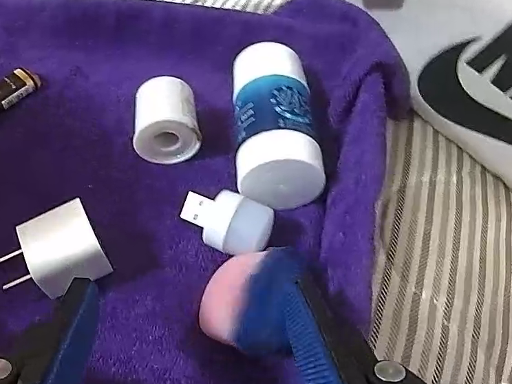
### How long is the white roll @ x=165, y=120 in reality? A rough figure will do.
42 mm

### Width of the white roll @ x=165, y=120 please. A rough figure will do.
28 mm

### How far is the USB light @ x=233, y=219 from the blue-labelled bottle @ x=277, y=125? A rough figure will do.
41 mm

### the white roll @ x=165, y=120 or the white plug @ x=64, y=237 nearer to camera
the white plug

